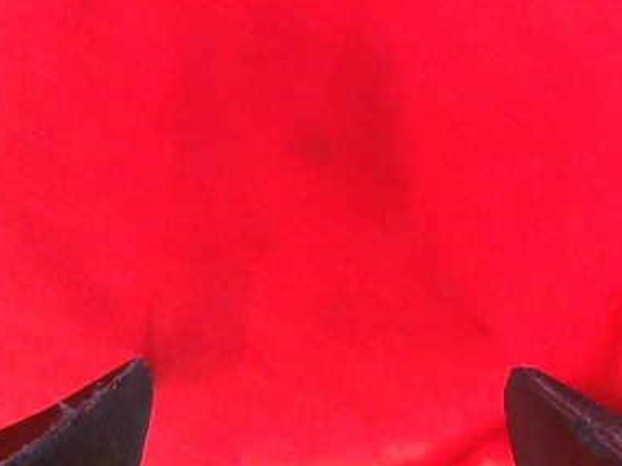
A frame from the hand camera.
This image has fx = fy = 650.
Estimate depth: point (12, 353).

14.8 cm.

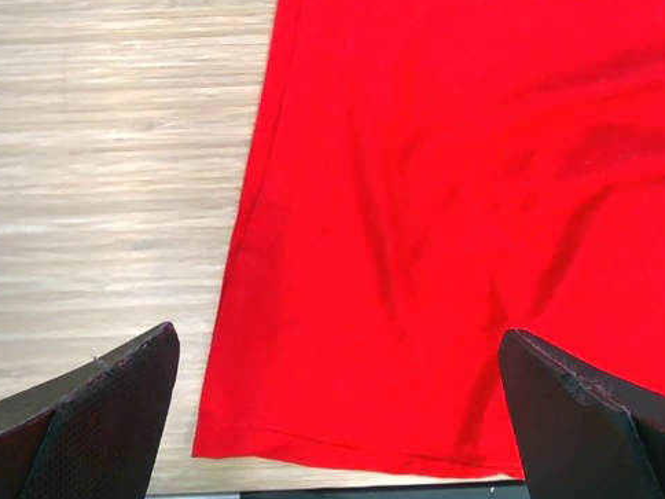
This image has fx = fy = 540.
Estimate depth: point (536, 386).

12.0 cm.

